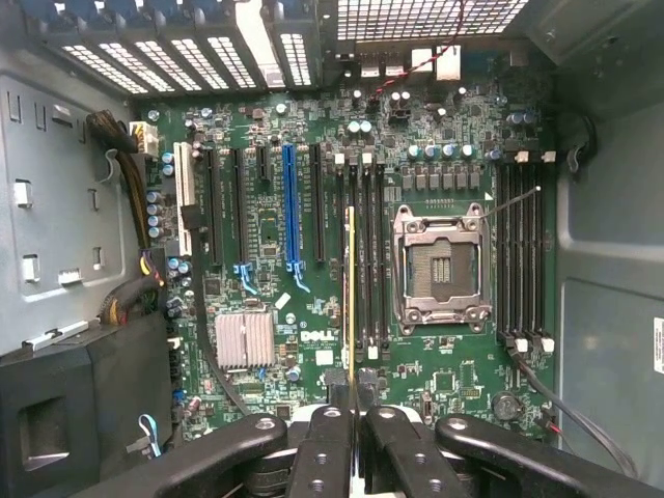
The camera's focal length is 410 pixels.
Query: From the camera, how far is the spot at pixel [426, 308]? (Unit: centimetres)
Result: About 32.1 cm.
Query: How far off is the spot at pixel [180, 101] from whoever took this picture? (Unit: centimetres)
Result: About 31.7 cm.
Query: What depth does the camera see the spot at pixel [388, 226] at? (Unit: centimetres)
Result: About 32.1 cm.
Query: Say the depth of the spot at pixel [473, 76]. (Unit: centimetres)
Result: About 31.2 cm.
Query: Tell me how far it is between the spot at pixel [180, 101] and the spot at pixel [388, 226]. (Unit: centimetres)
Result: About 19.0 cm.
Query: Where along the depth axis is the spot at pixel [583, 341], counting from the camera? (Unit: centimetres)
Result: About 29.2 cm.
